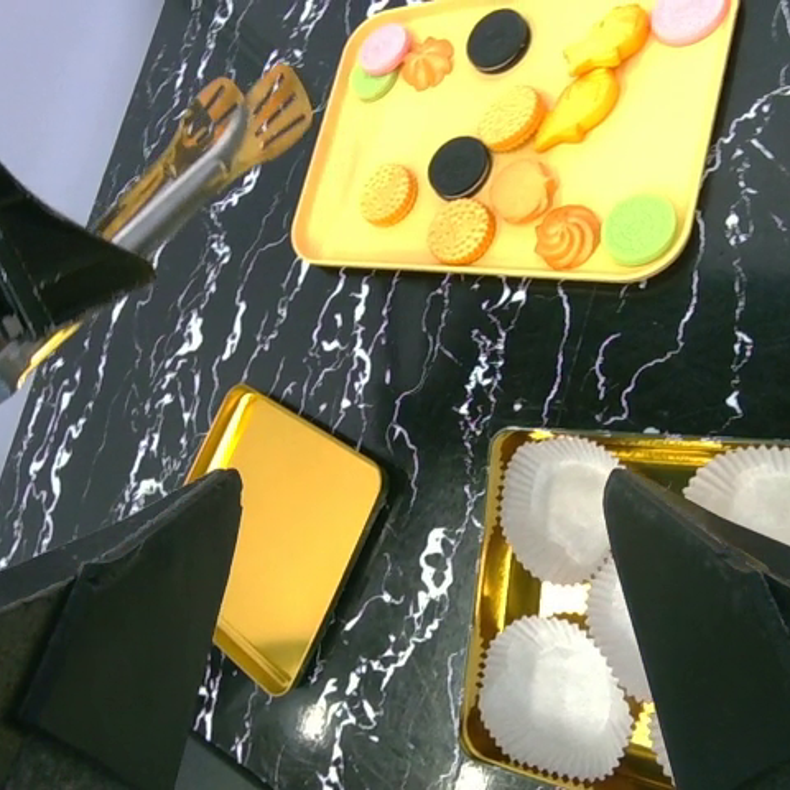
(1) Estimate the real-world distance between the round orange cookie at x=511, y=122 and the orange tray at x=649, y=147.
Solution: 9.4 cm
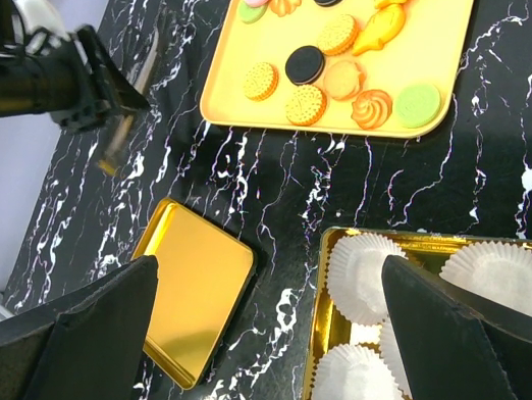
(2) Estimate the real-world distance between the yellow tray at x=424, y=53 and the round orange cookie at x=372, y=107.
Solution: 7.4 cm
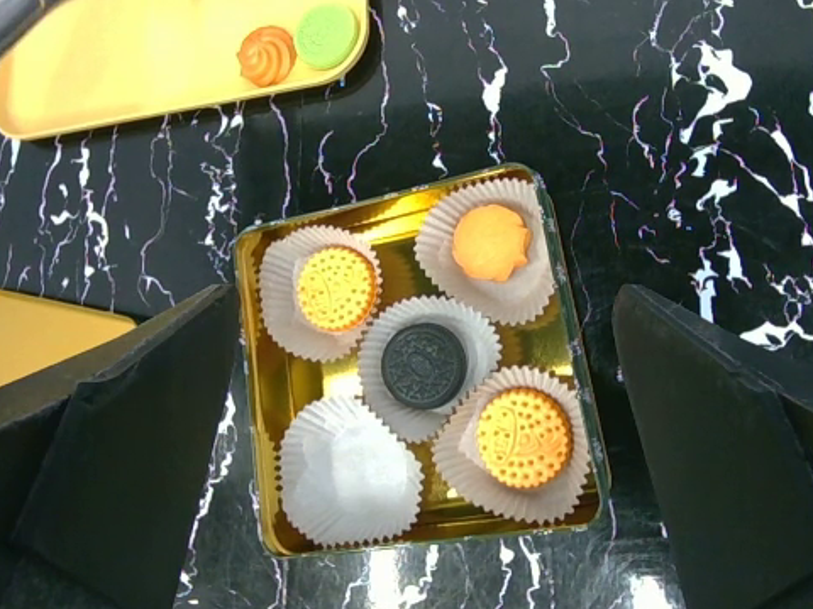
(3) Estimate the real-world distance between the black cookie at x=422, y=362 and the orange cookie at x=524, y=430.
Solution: 6.3 cm
